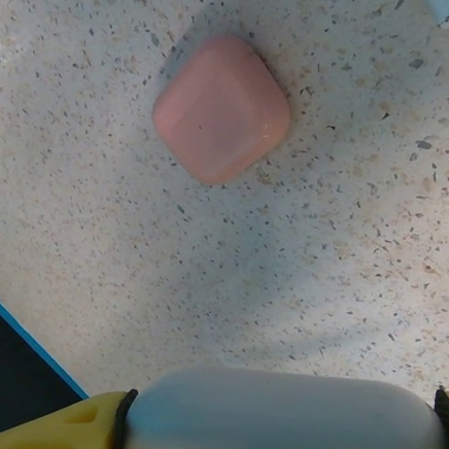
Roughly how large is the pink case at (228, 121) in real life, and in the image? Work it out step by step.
True size ≈ 4.2 cm
Edge pixels: (185, 64), (256, 159)
Size in the image = √((256 − 185)² + (159 − 64)²) = 119 px
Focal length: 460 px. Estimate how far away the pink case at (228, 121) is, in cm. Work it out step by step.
Distance from the camera = focal length × true size / size in the image = 460 × 4.2 / 119 = 16.2 cm
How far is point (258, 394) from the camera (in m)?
0.08
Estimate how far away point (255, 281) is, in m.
0.25
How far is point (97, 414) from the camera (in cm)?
8.1
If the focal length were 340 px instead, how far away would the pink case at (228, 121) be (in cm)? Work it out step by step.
Distance from the camera = focal length × true size / size in the image = 340 × 4.2 / 119 = 12.0 cm
